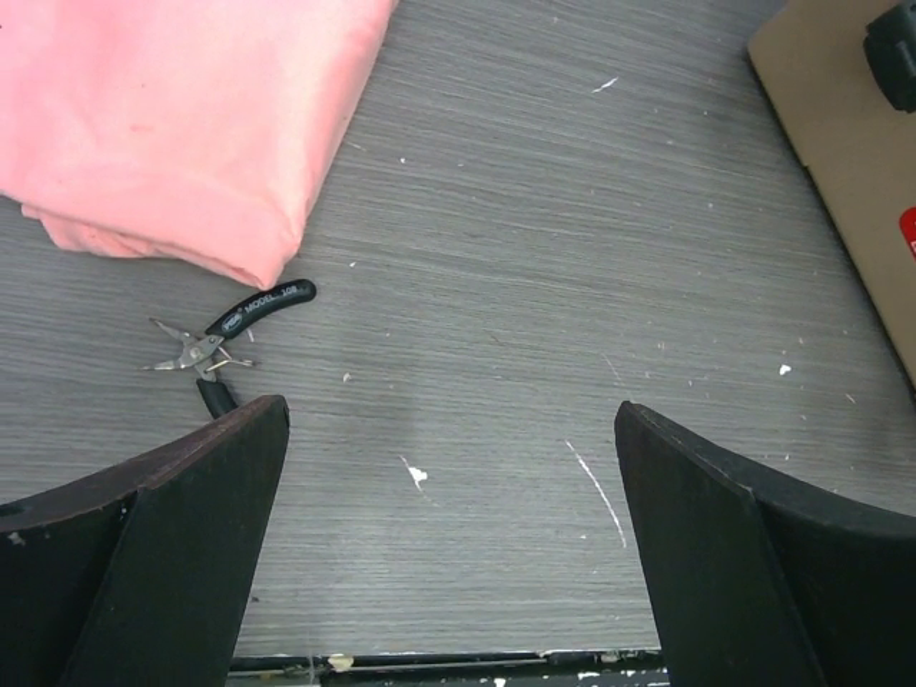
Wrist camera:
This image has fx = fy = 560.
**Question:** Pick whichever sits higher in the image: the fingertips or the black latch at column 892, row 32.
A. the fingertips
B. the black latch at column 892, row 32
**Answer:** B.

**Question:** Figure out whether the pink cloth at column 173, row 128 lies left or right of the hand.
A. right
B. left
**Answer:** B.

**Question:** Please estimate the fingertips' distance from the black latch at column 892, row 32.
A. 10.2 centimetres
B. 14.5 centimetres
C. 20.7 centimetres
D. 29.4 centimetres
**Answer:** D.

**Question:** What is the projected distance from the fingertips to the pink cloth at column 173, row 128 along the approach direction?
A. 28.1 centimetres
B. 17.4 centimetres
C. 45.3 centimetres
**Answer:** B.

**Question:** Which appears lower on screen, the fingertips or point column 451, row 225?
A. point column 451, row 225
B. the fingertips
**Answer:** B.

